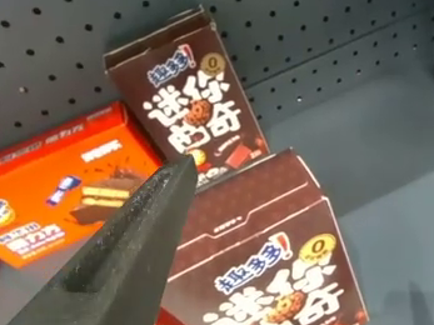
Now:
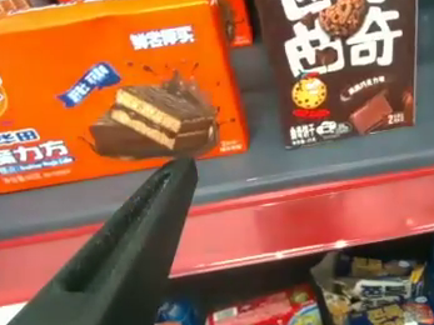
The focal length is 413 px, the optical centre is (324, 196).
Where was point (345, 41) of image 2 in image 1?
[293, 318]
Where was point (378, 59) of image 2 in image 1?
[326, 311]
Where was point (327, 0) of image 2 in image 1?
[267, 310]
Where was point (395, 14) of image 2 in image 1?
[334, 284]
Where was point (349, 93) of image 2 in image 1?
out of view
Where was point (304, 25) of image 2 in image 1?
out of view
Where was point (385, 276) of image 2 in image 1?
out of view
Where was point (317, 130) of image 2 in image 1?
out of view
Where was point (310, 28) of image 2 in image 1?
out of view
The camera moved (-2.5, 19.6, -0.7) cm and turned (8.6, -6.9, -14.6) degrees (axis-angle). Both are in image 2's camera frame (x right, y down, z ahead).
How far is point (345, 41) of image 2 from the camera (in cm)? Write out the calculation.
In image 1: (293, 318)
Lens distortion: small
Corrected for the turn = (293, 318) rotated by (-8.6, 6.9, 14.6) degrees = (303, 381)
Parallax in y = 381 - 41 = 340 px
Pixels from centre = 381 - 196 = 185 px
Depth = (focal length · move down - pixels from centre · move ahead) / parallax = (413 · 19.6 - 185 · (-0.7)) / 340 = (8094.8 - (-129.5)) / 340 = 8224.3 / 340 = 24.2 cm
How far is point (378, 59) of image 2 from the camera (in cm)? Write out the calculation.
In image 1: (326, 311)
Lens distortion: small
Corrected for the turn = (326, 311) rotated by (-8.6, 6.9, 14.6) degrees = (338, 384)
Parallax in y = 384 - 59 = 325 px
Pixels from centre = 384 - 196 = 188 px
Depth = (focal length · move down - pixels from centre · move ahead) / parallax = (413 · 19.6 - 188 · (-0.7)) / 325 = (8094.8 - (-131.6)) / 325 = 8226.4 / 325 = 25.3 cm
